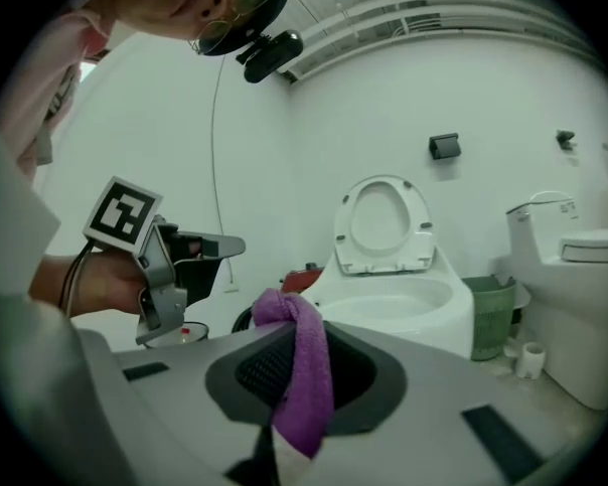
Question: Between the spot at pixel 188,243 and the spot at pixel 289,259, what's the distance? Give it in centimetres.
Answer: Around 96 centimetres.

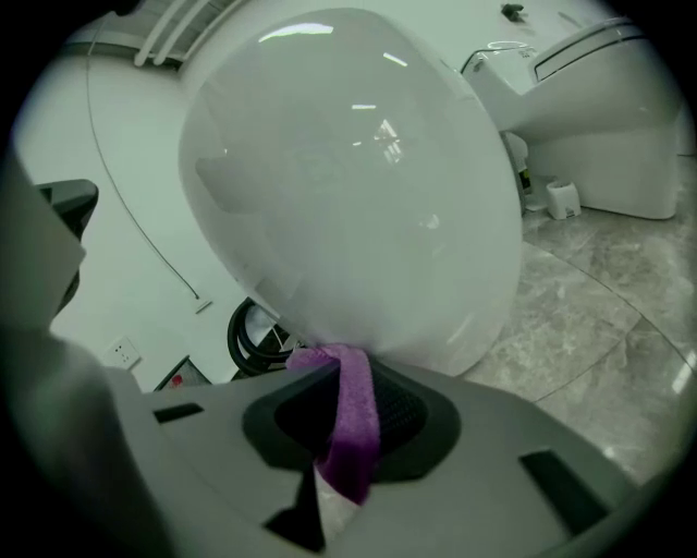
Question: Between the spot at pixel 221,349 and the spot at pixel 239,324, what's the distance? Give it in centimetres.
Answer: Around 12 centimetres.

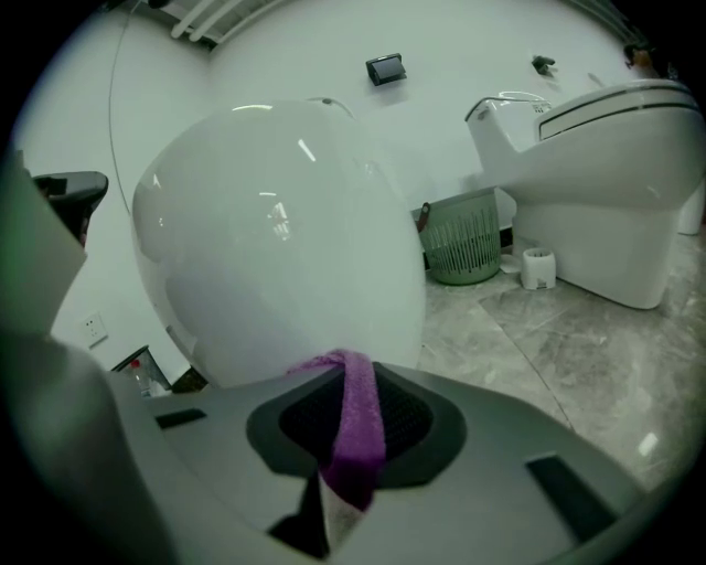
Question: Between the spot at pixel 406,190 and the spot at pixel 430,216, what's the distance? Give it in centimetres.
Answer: Around 33 centimetres.

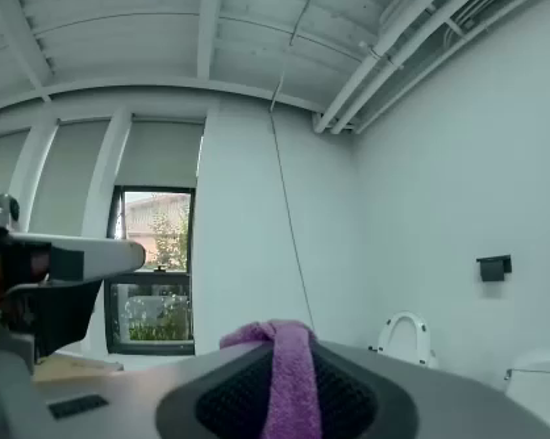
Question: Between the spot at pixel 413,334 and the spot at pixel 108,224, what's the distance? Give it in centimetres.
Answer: Around 241 centimetres.

